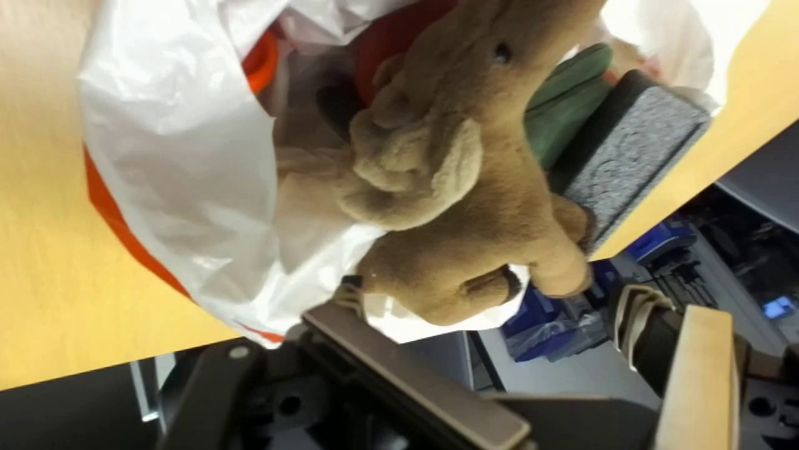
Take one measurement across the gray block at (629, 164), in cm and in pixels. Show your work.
True size ≈ 5.4 cm
Endpoints: (585, 123), (653, 187)
Size in pixels = sqrt((653 - 585)^2 + (187 - 123)^2) = 93 px
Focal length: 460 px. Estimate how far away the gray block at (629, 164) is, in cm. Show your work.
Distance from the camera = focal length * true size / size in pixels = 460 * 5.4 / 93 = 26.7 cm
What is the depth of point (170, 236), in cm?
15.7
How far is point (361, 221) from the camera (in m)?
0.185
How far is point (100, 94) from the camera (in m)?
0.141
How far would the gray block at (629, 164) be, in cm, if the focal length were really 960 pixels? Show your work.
Distance from the camera = focal length * true size / size in pixels = 960 * 5.4 / 93 = 55.7 cm
